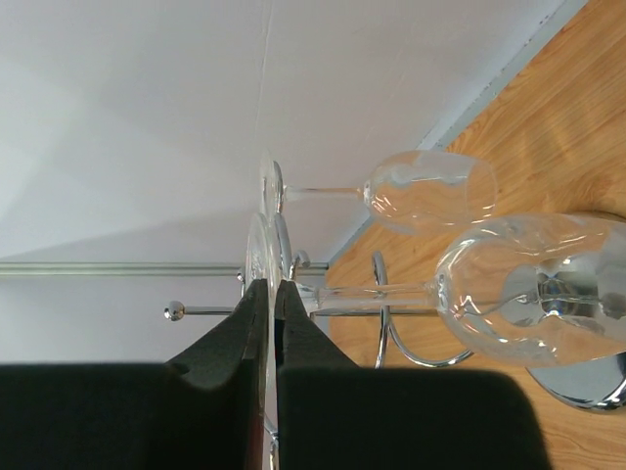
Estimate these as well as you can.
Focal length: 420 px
Work out how far point (226,113) is from point (50,97). [inches]
7.7
What's the camera's distance to point (50,97) (inches)?
17.8
Give the depth of point (295,101) relative to the camera. [inches]
19.0
